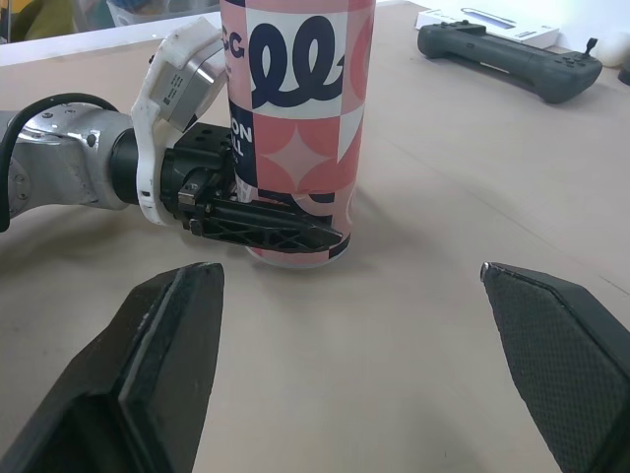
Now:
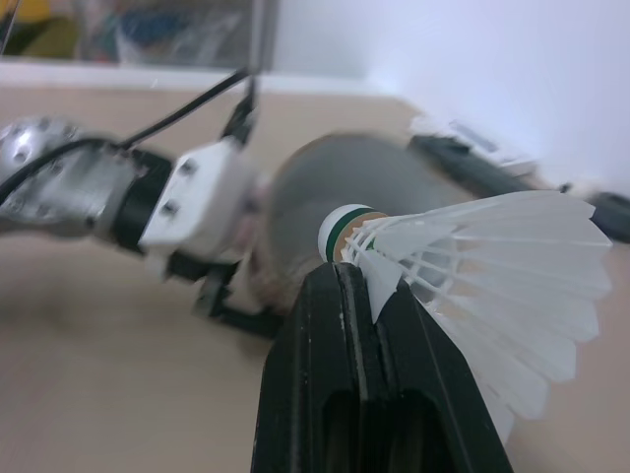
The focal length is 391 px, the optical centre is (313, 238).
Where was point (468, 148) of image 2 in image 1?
[484, 27]
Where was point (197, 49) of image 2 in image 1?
[189, 1]
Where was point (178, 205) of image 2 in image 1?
moved
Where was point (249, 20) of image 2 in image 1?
out of view
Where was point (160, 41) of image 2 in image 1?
out of view
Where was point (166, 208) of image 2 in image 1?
moved
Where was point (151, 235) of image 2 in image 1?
moved
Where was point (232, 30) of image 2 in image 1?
out of view
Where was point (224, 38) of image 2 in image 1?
out of view
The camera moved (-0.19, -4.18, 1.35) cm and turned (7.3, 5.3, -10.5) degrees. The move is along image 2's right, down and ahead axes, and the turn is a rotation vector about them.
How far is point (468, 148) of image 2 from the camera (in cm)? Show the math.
Same point in image 1: (484, 27)
Lens distortion: small
With the camera's turn undone = (484, 27) rotated by (-7.3, -5.3, 10.5) degrees = (463, 121)
Disparity in y = 121 - 148 = -27 px
Pixels from centre = 121 - 238 = -117 px
Depth = (focal length * move down - pixels from centre * move ahead) / disparity = (391 * (-4.18) - (-117) * 1.35) / (-27) = (-1634.38 - (-157.95)) / (-27) = -1476.43 / (-27) = 54.7 cm
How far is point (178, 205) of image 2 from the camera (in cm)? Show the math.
Same point in image 1: it moved, so can't triangulate
Depth by eye ~ 16.6 cm
